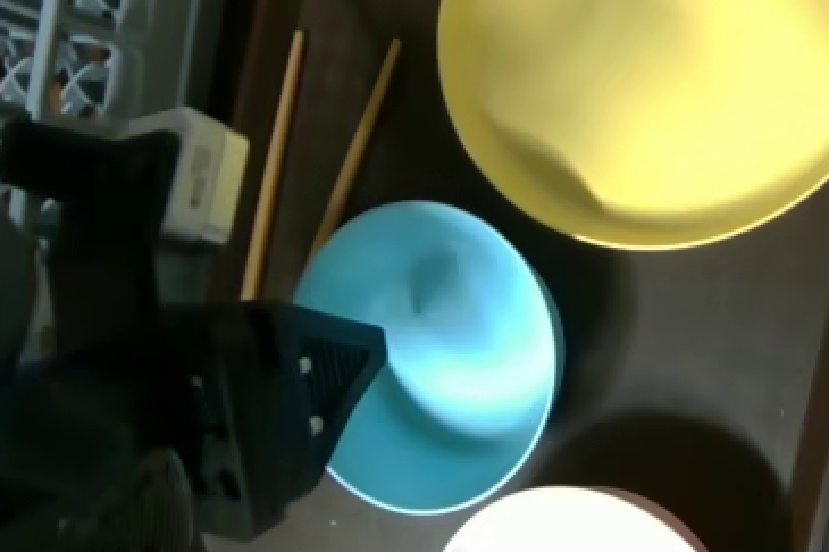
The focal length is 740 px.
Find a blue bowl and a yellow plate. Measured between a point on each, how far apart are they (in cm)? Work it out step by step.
Blue bowl: at (416, 271), depth ≈ 32.4 cm
Yellow plate: at (677, 12), depth ≈ 30.0 cm
Difference across the image ≈ 15.3 cm
Depth difference = 32.4 − 30.0 = 2.4 cm
Distance = √(difference across the image² + depth difference²) = √(15.3² + 2.4²) = 15.5 cm
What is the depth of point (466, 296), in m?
0.33
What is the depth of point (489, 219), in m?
0.33
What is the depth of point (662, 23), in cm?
30.3
